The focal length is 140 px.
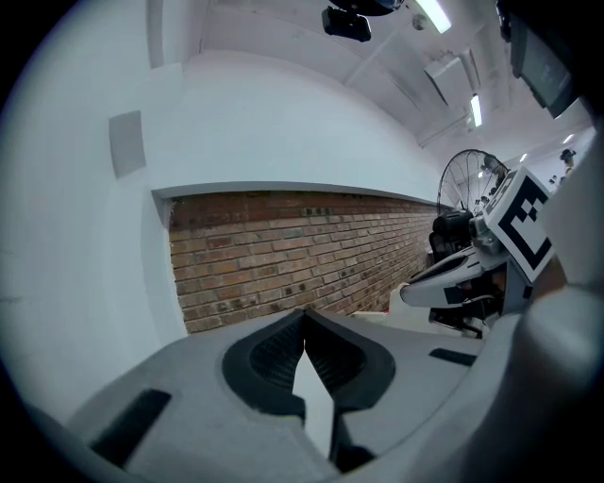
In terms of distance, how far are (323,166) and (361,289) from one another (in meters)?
0.82

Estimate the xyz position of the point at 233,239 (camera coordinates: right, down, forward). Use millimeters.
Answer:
(-319, -6, 629)

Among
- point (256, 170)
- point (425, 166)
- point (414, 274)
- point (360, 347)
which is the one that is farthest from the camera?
point (425, 166)

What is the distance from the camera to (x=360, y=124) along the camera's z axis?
1122mm

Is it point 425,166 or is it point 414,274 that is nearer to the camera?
point 414,274

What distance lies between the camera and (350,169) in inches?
33.87

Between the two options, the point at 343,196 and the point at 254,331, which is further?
the point at 343,196

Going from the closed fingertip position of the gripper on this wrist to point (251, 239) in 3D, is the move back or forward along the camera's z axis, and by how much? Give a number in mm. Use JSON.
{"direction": "forward", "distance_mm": 555}

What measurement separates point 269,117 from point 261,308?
1.03 metres

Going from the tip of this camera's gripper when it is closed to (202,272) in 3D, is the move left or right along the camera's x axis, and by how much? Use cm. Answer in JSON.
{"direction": "left", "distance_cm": 44.4}

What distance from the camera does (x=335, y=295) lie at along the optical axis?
800 mm

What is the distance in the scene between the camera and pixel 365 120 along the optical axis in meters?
1.21

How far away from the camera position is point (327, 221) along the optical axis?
87.9 centimetres

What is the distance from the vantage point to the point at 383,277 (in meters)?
1.02

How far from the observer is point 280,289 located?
2.224 feet

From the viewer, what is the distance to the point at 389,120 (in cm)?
166.8

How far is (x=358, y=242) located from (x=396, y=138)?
186.9 centimetres

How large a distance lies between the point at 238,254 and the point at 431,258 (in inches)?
86.25

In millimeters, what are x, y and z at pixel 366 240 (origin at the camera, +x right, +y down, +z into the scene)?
(480, -2, 1003)

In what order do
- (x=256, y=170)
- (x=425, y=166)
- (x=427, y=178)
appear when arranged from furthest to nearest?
(x=425, y=166), (x=427, y=178), (x=256, y=170)

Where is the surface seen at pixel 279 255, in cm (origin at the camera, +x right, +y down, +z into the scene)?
(-11.1, 7.5, 71.0)

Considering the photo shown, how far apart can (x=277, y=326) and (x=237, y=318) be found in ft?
2.10

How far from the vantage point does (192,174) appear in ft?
1.50

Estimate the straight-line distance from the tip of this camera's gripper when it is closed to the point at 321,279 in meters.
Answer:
0.70

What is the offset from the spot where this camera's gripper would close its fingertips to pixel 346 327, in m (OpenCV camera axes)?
(0.018, -0.003, -0.037)

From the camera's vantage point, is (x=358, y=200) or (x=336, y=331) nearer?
(x=336, y=331)

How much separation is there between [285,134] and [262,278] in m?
0.78
